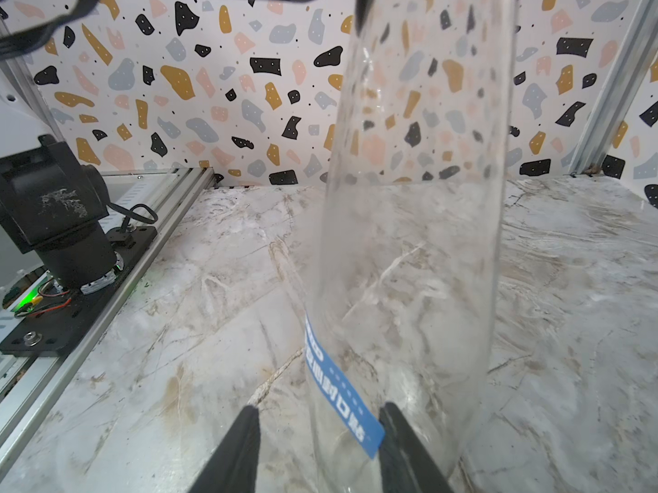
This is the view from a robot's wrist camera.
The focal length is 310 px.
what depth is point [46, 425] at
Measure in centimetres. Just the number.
23.9
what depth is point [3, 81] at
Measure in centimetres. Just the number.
25.9
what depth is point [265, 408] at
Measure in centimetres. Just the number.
24.6
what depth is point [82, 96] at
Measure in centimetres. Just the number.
54.5
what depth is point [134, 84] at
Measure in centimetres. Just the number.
53.5
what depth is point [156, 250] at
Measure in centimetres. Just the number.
41.7
